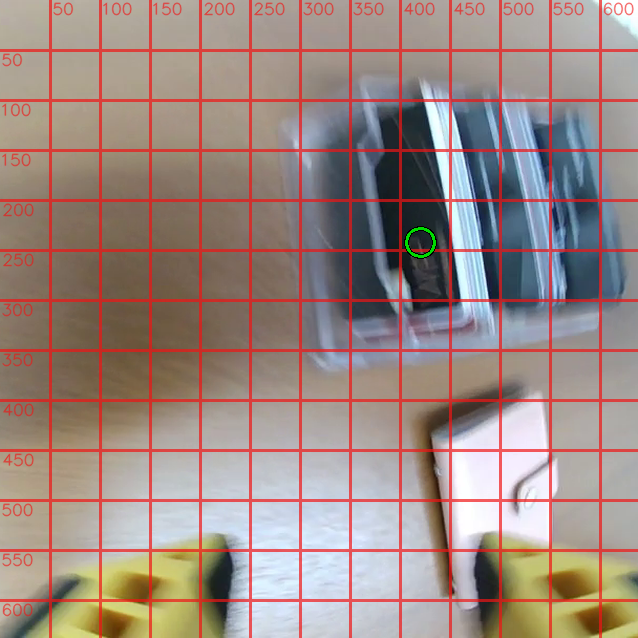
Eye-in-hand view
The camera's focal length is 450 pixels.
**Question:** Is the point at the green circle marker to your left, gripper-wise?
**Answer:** no

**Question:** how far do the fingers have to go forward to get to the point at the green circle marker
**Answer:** 95 millimeters

